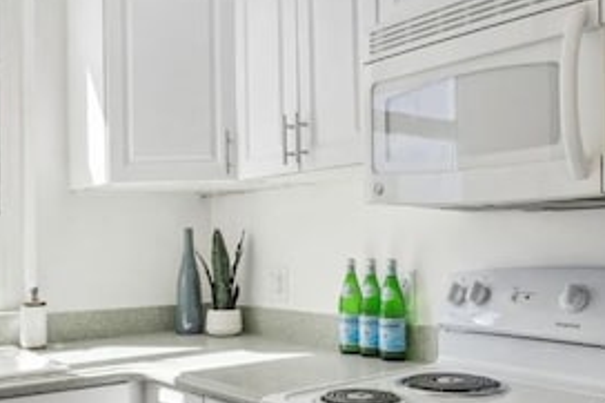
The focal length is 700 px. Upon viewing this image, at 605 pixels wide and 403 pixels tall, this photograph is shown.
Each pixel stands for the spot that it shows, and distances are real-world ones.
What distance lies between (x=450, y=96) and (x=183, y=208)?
1.57m

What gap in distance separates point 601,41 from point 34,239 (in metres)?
1.96

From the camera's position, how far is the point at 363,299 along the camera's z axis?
2.13 metres

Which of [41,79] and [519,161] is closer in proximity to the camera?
[519,161]

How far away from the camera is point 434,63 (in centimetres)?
156

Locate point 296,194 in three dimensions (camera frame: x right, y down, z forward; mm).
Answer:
(-23, -19, 2464)

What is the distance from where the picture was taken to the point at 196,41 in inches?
91.6

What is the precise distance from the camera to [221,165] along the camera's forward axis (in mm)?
2266

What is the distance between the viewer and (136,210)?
2727 millimetres

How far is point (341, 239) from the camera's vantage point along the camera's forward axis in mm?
2287

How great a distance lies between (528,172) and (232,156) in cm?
110

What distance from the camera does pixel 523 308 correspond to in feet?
5.53

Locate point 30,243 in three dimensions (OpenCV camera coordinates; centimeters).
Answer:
(-99, 16, 248)

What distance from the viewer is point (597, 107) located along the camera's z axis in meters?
1.28

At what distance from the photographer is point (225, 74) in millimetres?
2298

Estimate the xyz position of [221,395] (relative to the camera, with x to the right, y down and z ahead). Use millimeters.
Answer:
(-200, 474, 1666)

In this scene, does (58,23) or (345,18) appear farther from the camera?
(58,23)

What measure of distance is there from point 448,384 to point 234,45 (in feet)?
4.17

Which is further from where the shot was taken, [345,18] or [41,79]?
[41,79]

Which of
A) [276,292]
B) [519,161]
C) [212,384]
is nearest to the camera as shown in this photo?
[519,161]

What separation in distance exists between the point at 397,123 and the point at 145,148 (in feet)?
3.24

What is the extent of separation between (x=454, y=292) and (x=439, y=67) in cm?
61

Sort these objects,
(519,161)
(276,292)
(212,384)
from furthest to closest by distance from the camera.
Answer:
(276,292) → (212,384) → (519,161)
